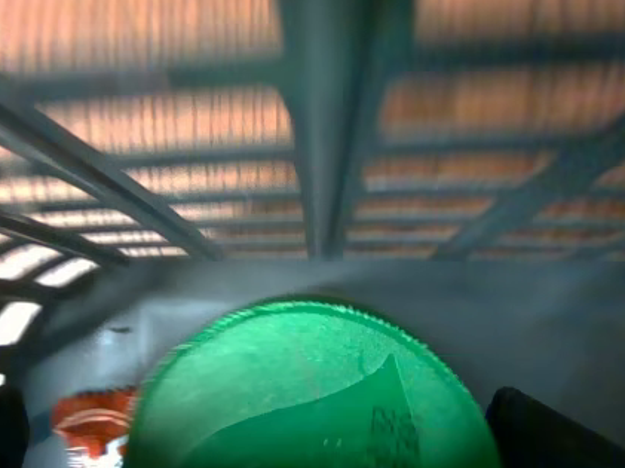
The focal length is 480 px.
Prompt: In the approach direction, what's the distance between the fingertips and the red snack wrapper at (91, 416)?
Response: About 4.2 cm

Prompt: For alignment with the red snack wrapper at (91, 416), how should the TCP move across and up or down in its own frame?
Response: 5.0 cm to the left and 4.4 cm down

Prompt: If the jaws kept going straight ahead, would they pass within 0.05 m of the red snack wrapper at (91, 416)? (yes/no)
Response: No

